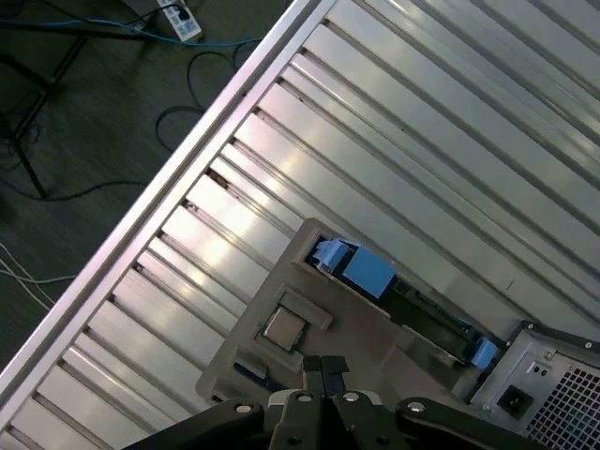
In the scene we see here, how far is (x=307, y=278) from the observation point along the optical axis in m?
0.368

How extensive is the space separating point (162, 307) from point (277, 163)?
7.31 inches

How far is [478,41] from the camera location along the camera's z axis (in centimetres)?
39.5

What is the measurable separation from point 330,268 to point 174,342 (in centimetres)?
23.0

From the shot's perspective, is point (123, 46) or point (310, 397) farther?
point (123, 46)

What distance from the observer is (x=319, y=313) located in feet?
1.184

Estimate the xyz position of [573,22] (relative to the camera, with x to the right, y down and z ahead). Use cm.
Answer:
(29.8, -22.4, 39.9)

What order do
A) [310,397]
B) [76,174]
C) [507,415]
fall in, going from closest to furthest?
[310,397] < [507,415] < [76,174]

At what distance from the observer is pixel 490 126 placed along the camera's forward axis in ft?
1.281

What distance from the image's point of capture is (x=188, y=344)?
14.62 inches

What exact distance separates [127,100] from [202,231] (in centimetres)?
104.6

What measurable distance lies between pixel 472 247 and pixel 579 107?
193mm

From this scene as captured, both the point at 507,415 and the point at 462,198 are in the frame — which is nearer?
the point at 507,415

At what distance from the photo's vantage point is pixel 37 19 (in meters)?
1.178

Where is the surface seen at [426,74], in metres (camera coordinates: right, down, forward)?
(0.136, -0.164, 0.391)

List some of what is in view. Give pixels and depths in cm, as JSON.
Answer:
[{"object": "disk", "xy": [360, 266], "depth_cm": 21.9}, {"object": "holder", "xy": [376, 347], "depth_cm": 36.9}]

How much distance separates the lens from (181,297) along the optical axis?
374 millimetres

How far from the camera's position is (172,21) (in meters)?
1.212
